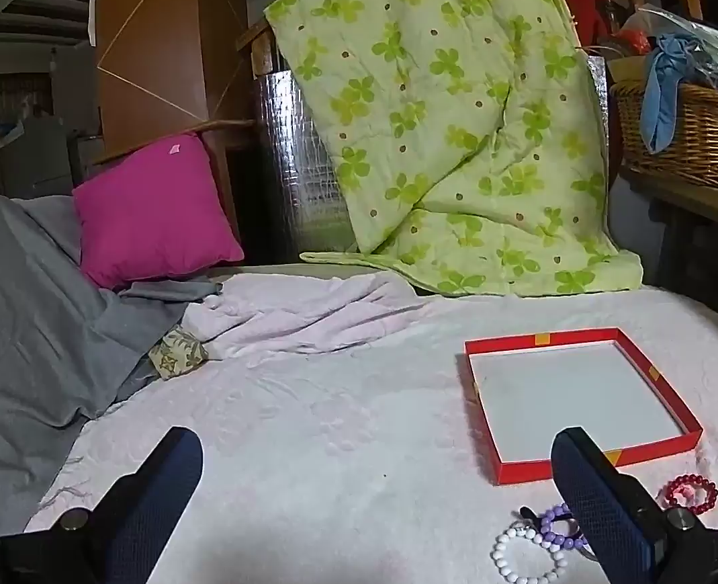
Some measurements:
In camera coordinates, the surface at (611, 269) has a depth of 80.2 cm.
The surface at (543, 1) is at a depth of 84.1 cm.
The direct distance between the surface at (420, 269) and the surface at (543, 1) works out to 84.4 cm.
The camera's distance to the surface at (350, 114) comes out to 104.8 cm.
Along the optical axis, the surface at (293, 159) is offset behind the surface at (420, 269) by 21.7 cm.
